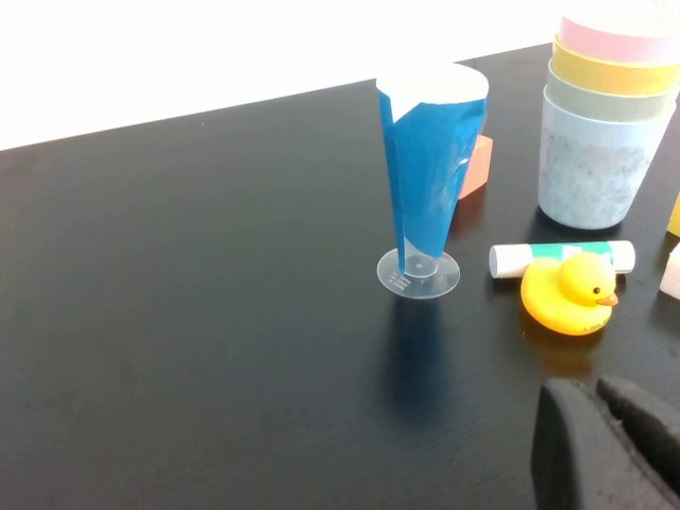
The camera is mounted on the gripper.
From the camera's viewpoint, the farther of the light blue cup seen at (432, 105) and the yellow cup seen at (589, 73) is the yellow cup.
The span of the yellow rubber duck from edge to edge is 49 mm.
